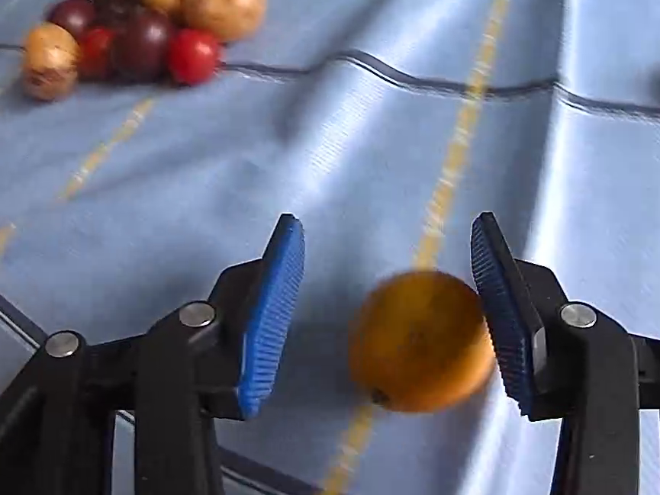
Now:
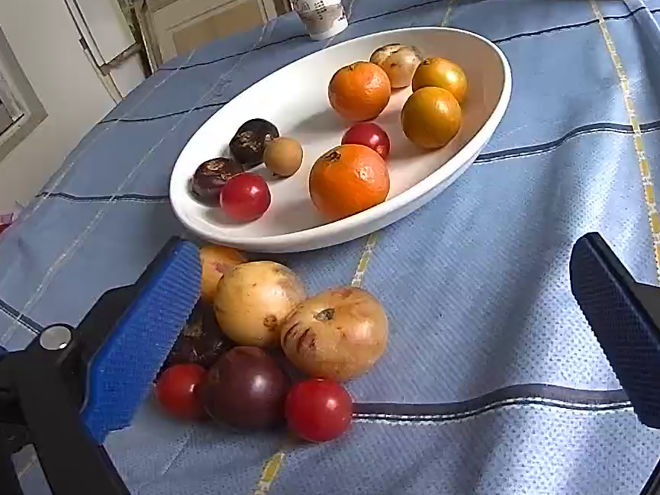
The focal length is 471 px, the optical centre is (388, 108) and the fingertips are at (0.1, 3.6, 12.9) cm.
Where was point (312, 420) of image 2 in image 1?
[186, 61]
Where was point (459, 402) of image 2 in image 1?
[304, 69]
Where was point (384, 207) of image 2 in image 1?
out of view
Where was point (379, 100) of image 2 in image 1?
out of view
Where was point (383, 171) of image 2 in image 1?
out of view
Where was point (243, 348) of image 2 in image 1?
[153, 8]
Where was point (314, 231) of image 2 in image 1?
out of view
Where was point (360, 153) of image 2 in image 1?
out of view
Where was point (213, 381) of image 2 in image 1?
[121, 32]
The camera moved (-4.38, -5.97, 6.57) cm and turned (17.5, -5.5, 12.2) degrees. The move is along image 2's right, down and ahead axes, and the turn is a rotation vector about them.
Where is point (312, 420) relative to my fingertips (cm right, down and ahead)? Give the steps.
In image 1: (186, 61)
Lens distortion: too large to triangulate
Depth by eye: about 14.9 cm
Right of the camera: about -2.9 cm
Down from the camera: about 11.9 cm
Offset = (right, down, depth) - fingertips = (-2.9, 11.9, 14.9) - (0.1, 3.6, 12.9) = (-3.0, 8.3, 2.0) cm
Between the fingers? no
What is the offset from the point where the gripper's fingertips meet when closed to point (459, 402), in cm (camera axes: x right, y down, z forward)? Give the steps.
In image 1: (304, 69)
Lens distortion: too large to triangulate
Depth by eye: about 15.4 cm
Right of the camera: about 2.8 cm
Down from the camera: about 11.3 cm
Offset = (right, down, depth) - fingertips = (2.8, 11.3, 15.4) - (0.1, 3.6, 12.9) = (2.7, 7.7, 2.5) cm
Between the fingers? no
